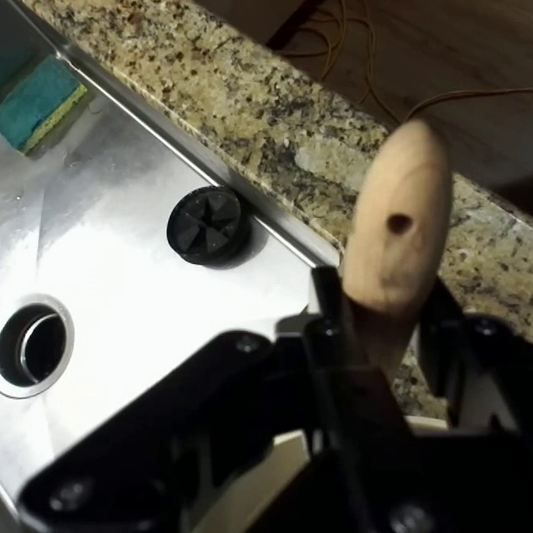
Prompt: How much does the sponge at (39,100) measure along its longest side in meters? No need to be exact.
Response: 0.11 meters.

Prompt: Camera-to-steel sink at (108,315) range in meters? No need to be exact.
Response: 0.61 meters.

Prompt: What depth would a depth sensor at the camera report for the sponge at (39,100) in meters? No need to be exact.
Response: 0.68 meters.

